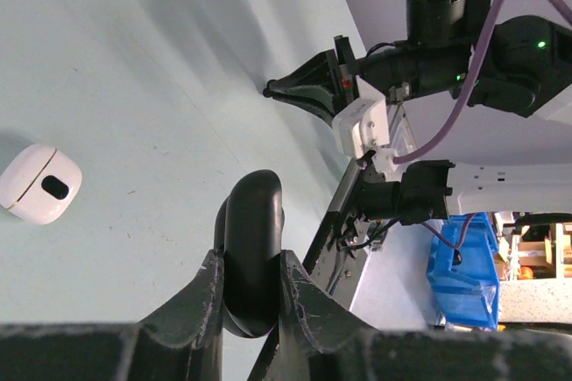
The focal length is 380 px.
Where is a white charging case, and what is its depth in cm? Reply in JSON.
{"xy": [38, 184], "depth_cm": 25.5}
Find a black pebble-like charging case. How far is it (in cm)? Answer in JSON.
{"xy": [255, 210], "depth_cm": 14.2}
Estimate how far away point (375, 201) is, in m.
0.614
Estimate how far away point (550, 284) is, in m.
3.485
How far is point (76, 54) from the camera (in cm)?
30.2
